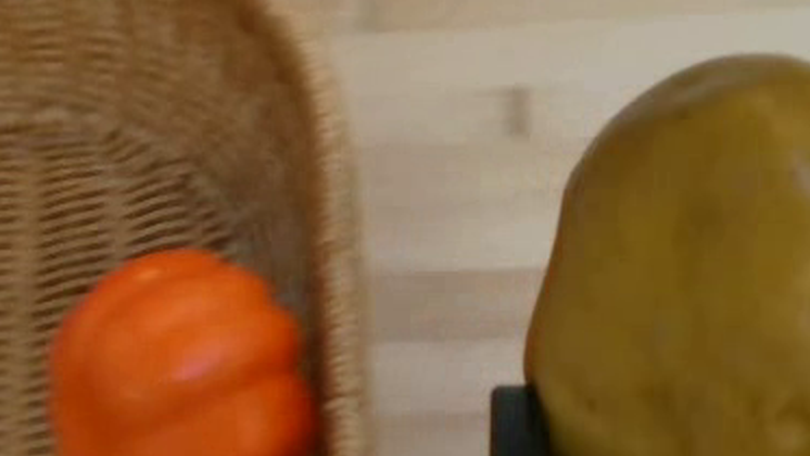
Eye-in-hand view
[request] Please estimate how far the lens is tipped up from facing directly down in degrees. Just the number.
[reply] 33
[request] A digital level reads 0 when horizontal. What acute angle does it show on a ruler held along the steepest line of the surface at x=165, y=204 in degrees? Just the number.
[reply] 5
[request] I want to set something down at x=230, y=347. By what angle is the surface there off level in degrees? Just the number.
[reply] 30
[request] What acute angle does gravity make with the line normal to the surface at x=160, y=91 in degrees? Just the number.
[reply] 32
